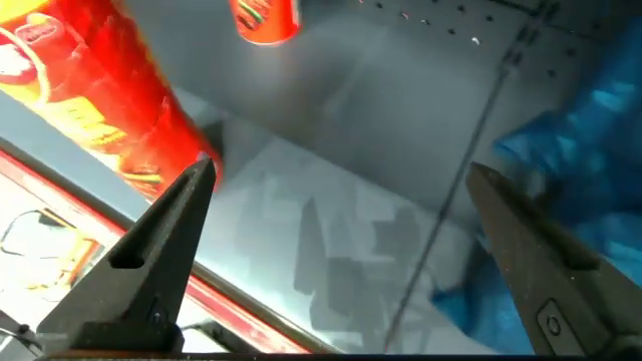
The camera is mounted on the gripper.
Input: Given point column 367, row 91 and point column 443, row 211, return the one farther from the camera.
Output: point column 367, row 91
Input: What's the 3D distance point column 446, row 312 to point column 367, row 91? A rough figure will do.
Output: 21 cm
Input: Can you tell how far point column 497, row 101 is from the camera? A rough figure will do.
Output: 32 cm
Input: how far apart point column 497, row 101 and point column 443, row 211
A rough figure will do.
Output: 13 cm
